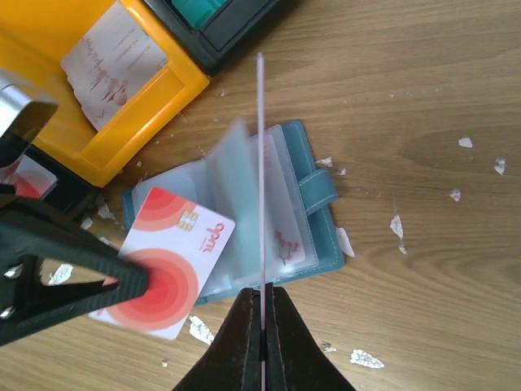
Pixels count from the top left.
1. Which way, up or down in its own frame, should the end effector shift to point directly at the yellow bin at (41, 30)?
up
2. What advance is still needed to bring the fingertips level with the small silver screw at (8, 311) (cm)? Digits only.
4.2
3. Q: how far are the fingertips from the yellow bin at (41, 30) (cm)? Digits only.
32.9
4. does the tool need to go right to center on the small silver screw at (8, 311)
nope
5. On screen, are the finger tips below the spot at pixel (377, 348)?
nope
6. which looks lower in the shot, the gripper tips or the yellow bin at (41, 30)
the gripper tips
